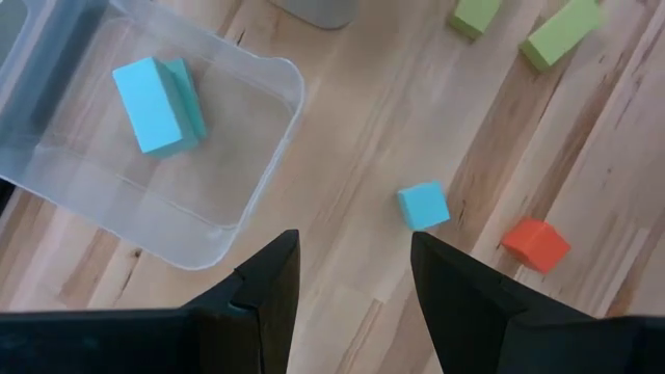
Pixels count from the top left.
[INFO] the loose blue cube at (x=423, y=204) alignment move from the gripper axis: 5.5 cm right and 4.0 cm down.
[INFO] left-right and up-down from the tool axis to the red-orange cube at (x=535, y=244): 14.2 cm right and 7.0 cm down.
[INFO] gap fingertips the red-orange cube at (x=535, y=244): 20.4 cm.
